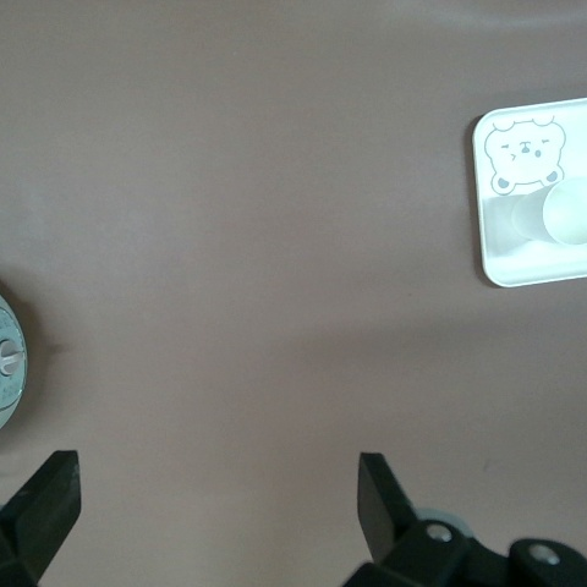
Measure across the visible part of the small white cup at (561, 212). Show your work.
Real size ~ 6.9 cm
Edges: (561, 181), (561, 243)
Apparent size = 243 - 181 = 62 px
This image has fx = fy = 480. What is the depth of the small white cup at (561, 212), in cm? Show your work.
Depth = focal length * real size / apparent size = 480 * 6.9 / 62 = 53.4 cm
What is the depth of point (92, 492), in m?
0.636
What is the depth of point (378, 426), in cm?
63.0
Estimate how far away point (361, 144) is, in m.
0.592
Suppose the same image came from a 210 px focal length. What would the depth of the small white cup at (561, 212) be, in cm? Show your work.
Depth = focal length * real size / apparent size = 210 * 6.9 / 62 = 23.4 cm
